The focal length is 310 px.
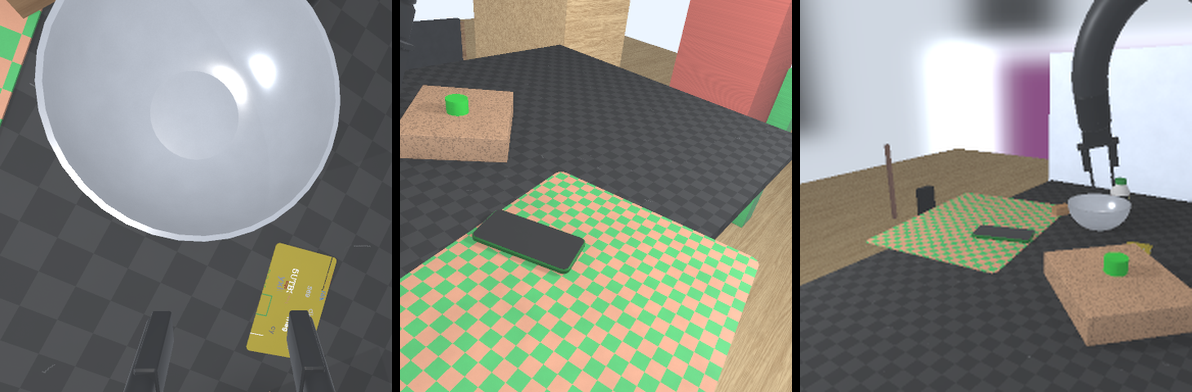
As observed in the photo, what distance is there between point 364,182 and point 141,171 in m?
0.174

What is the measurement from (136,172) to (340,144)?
0.516 feet

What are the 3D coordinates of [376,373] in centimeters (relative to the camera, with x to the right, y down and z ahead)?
(15.4, 15.3, 24.4)

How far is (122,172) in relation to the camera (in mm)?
197

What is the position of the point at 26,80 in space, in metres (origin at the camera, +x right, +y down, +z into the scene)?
(-0.105, -0.073, 0.214)

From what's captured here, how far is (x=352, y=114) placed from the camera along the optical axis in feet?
0.756

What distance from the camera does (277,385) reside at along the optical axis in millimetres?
238

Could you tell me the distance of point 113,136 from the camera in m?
0.202

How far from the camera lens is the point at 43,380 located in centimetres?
22.4

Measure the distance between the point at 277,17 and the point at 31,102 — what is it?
16.3cm

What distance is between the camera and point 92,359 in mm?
226

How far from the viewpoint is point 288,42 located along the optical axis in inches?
7.33

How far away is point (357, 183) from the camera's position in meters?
0.234

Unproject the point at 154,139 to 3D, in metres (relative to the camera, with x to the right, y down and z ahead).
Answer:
(-0.027, -0.039, 0.217)

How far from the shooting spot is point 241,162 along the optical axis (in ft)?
0.712
